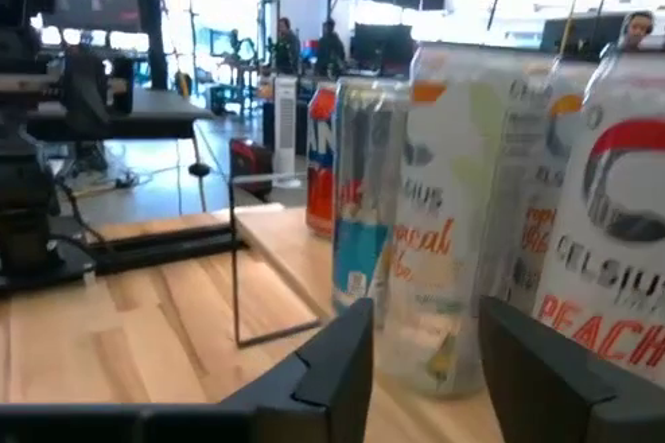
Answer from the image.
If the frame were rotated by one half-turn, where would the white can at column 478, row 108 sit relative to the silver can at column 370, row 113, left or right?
Left
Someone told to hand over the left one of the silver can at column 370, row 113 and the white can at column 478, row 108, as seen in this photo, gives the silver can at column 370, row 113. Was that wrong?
No
